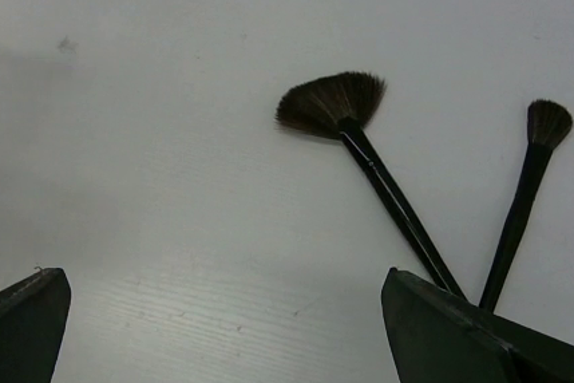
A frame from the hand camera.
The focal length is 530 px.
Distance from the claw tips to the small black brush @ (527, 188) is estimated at twenty-seven centimetres.
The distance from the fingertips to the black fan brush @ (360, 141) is twenty-three centimetres.
